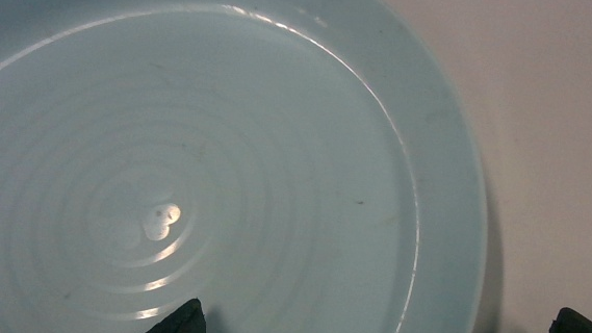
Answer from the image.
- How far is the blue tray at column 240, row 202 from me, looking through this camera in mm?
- Depth: 119 mm.
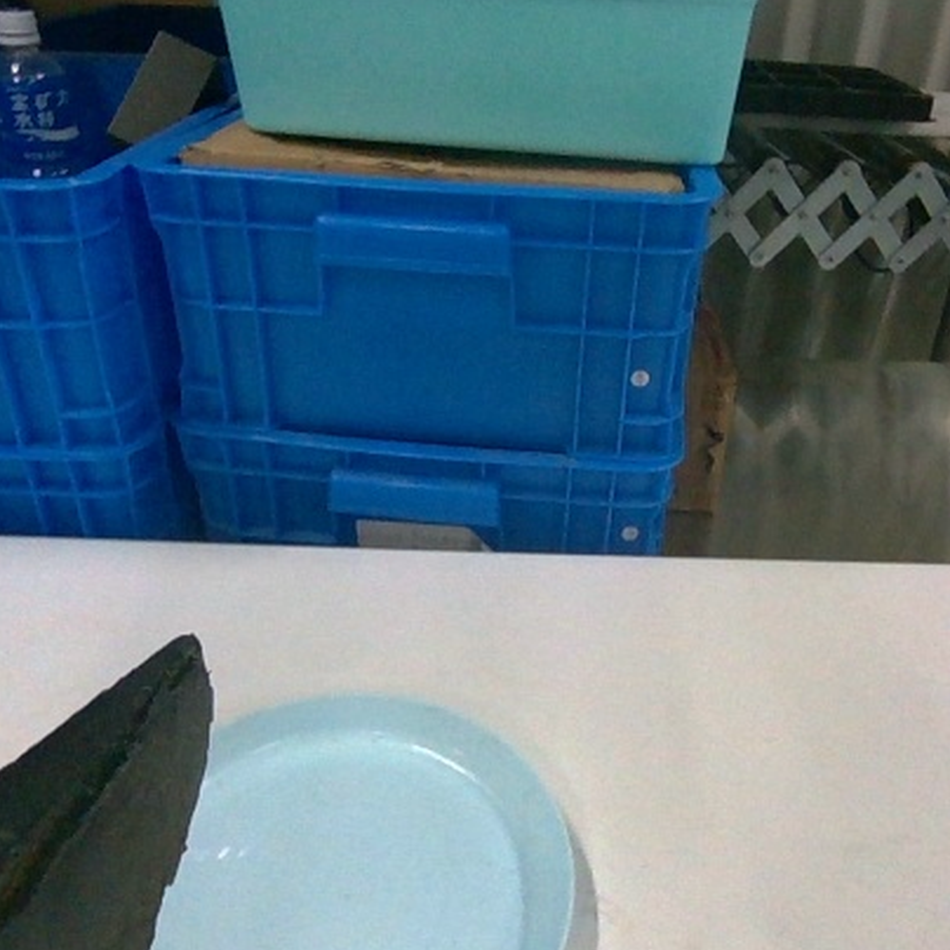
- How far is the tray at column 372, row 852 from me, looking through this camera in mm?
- Depth: 377 mm.
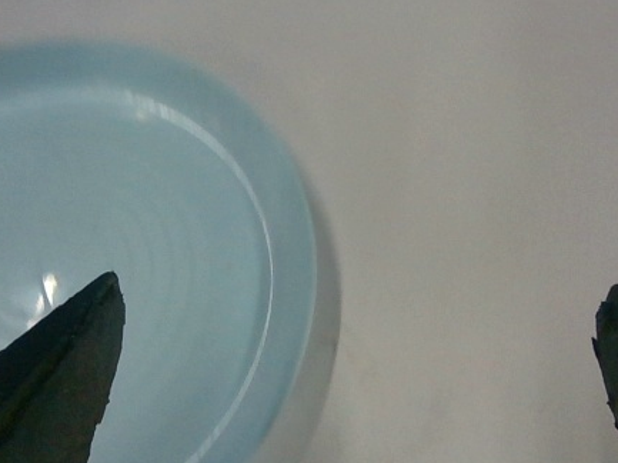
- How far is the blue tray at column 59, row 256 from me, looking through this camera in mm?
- Depth: 196 mm.
